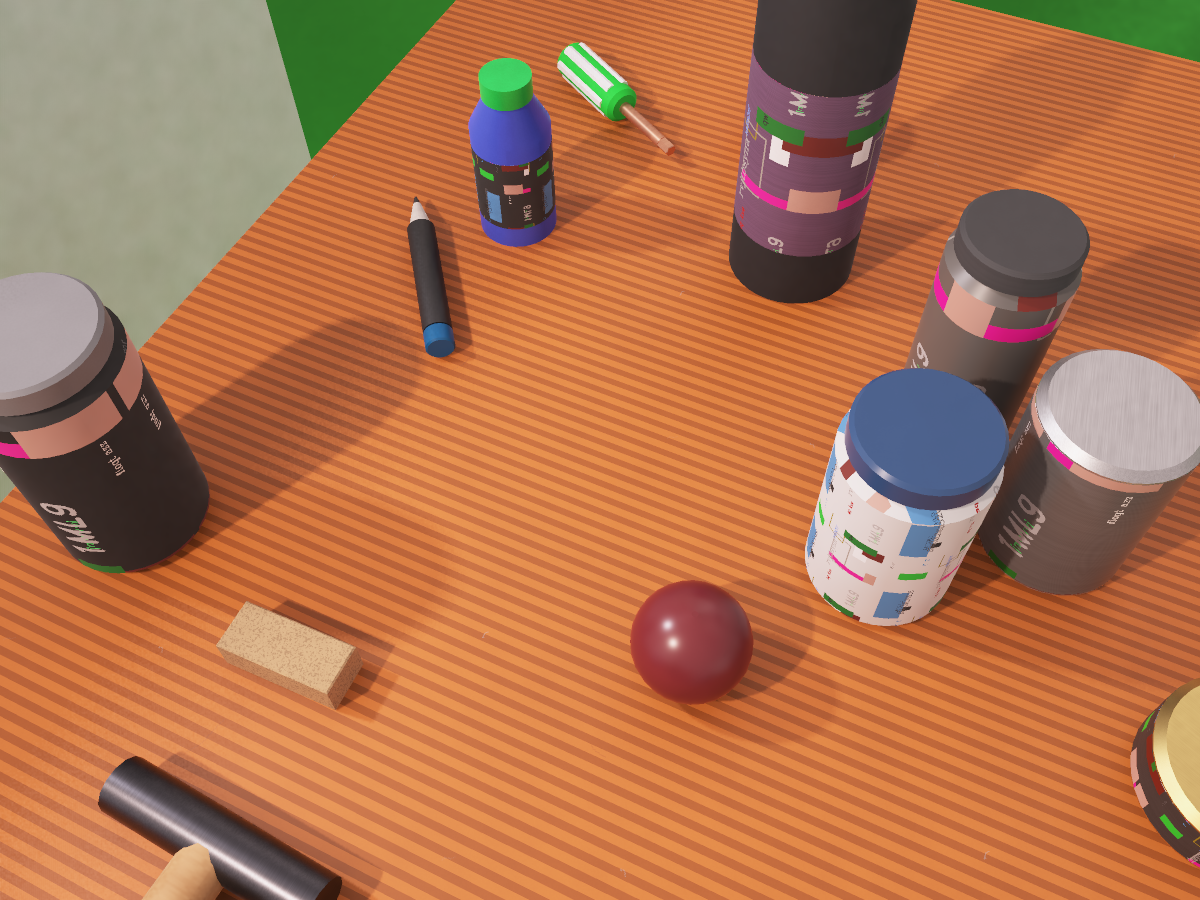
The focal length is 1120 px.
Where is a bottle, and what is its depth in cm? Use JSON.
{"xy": [512, 156], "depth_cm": 64.7}
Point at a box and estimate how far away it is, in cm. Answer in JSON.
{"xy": [290, 655], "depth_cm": 52.7}
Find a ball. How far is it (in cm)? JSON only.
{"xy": [691, 642], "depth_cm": 49.3}
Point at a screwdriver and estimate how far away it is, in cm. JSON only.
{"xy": [606, 90], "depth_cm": 75.5}
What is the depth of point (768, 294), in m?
0.68
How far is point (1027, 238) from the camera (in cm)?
50.4
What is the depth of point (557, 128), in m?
0.77
